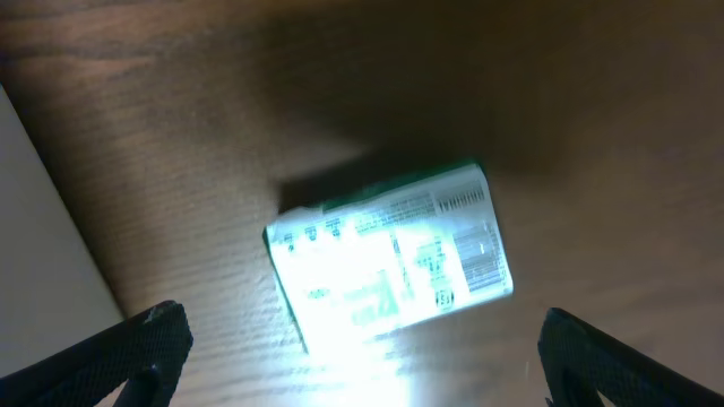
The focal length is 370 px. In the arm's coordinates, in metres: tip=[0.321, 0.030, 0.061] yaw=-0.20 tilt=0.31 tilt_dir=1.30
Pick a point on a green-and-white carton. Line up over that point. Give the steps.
Green-and-white carton: at (388, 256)
Going straight down, the gripper lands at: (356, 278)
Error right in the image ≈ 0.013 m
Error up in the image ≈ 0.009 m
Image right, in the arm's axes = (cos(yaw), sin(yaw)) = (cos(-0.20), sin(-0.20)) = (0.980, -0.199)
Image up, in the arm's axes = (-sin(yaw), cos(yaw)) = (0.199, 0.980)
Move = error right × image right + error up × image up = 0.013 × (0.980, -0.199) + 0.009 × (0.199, 0.980) = (0.015, 0.006) m
Target = tip + move = (0.321, 0.030) + (0.015, 0.006) = (0.336, 0.036) m
Length of the move = √(0.015² + 0.006²) = 0.016 m
Lined up to begin with (within 0.02 m)? 0.016 < 0.02, so yes
